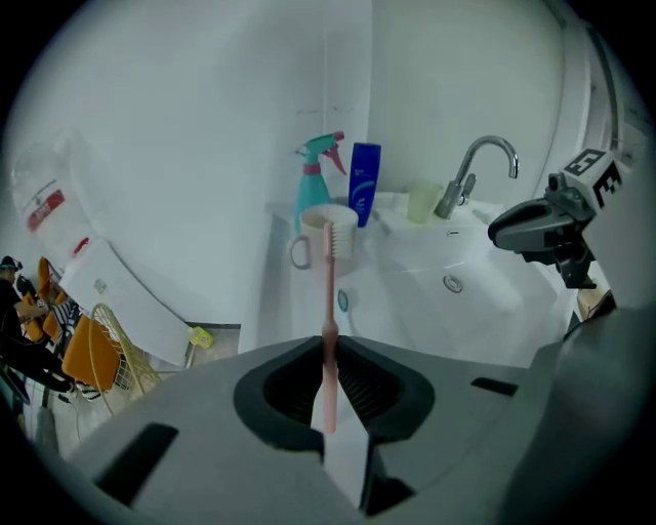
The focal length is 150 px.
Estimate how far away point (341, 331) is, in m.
0.180
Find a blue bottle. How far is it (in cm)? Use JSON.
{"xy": [365, 161], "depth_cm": 25.6}
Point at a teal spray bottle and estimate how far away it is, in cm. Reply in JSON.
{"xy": [313, 190], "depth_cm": 25.6}
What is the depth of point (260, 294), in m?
0.187
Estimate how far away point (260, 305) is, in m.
0.177
